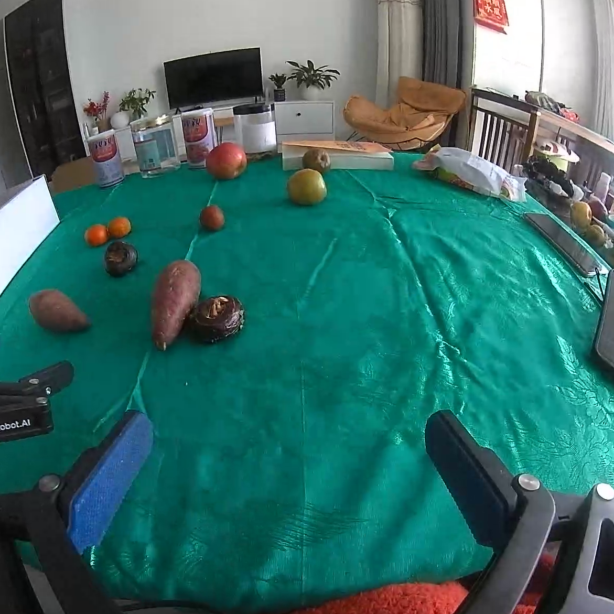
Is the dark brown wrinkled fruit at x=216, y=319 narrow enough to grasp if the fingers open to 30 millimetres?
No.

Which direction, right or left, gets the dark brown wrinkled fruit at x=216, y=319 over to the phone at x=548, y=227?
Right.

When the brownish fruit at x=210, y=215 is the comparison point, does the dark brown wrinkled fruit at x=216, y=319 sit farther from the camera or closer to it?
Closer.

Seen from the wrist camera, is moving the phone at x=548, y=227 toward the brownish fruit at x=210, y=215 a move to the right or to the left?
Left.

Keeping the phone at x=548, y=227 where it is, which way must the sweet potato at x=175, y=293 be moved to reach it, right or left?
Right.

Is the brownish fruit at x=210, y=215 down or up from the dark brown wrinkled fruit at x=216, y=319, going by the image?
Up.

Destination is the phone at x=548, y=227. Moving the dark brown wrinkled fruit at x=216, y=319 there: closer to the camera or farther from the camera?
Farther.

